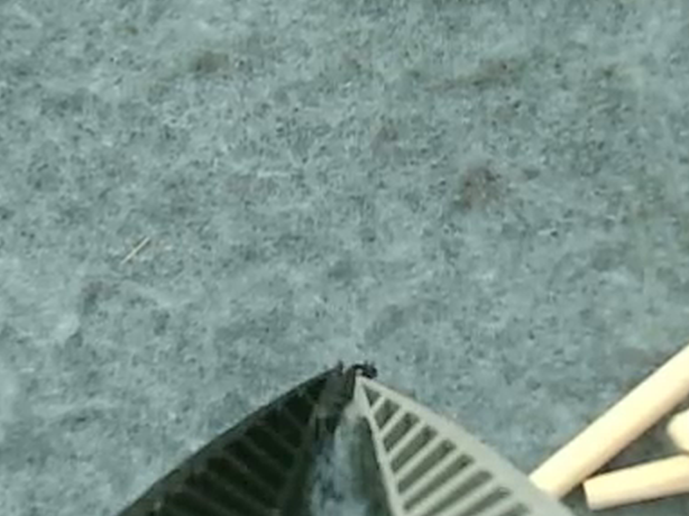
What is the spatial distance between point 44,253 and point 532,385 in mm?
85

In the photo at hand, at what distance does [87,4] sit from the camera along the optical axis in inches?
5.70

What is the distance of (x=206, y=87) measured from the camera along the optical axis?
0.14 meters

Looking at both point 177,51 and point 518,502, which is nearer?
point 518,502

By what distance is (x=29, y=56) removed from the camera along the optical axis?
0.15 m

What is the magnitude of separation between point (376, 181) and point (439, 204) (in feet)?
0.04

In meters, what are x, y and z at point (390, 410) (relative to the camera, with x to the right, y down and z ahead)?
(0.007, 0.022, 0.117)

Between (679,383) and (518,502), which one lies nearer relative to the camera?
(518,502)

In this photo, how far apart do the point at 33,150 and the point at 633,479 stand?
4.43 inches

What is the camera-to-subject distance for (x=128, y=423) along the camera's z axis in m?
0.14

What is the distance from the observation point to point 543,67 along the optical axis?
5.16 inches

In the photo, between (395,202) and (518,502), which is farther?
(395,202)

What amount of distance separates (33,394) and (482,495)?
8.2 centimetres

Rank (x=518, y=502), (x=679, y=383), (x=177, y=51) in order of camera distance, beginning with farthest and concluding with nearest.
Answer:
(x=177, y=51) → (x=679, y=383) → (x=518, y=502)

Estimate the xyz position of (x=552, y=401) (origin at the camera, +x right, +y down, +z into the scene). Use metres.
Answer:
(0.033, 0.022, 0.126)

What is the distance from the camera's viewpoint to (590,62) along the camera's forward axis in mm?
130

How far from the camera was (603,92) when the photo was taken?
0.424 ft

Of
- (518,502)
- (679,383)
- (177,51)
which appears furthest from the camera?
(177,51)

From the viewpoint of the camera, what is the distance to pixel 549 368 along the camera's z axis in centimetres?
12.7

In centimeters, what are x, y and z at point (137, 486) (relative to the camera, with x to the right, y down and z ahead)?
(-3.4, 3.7, 13.5)

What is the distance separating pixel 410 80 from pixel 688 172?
1.83 inches

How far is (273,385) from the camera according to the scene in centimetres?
13.3
